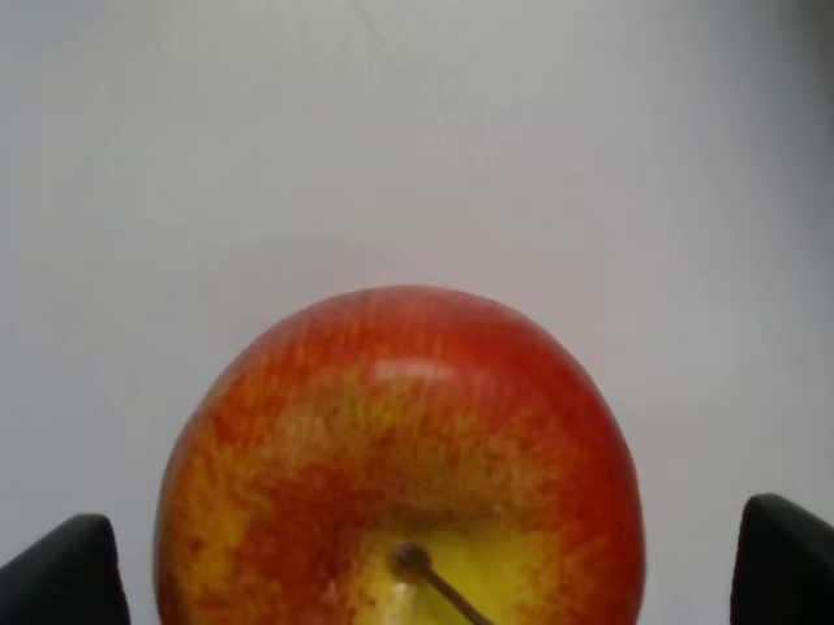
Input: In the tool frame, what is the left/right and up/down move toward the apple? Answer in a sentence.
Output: The move is 0.7 centimetres to the left and 1.7 centimetres up.
